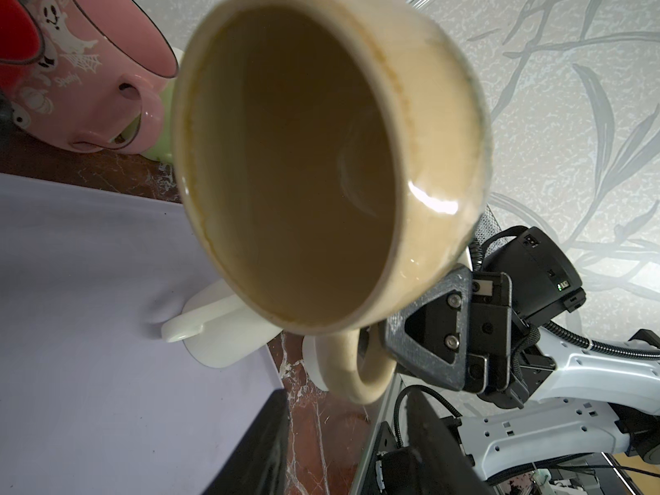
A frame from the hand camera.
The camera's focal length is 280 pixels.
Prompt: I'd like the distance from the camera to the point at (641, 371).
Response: approx. 262 mm

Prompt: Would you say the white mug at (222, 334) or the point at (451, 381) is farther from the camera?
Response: the white mug at (222, 334)

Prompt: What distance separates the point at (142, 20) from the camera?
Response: approx. 270 mm

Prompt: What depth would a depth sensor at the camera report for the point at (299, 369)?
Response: approx. 410 mm

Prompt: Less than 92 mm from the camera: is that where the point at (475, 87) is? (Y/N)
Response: Y

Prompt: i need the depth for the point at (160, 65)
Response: approx. 270 mm

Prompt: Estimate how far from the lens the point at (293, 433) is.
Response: approx. 345 mm

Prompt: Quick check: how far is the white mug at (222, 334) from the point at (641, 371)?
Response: approx. 424 mm

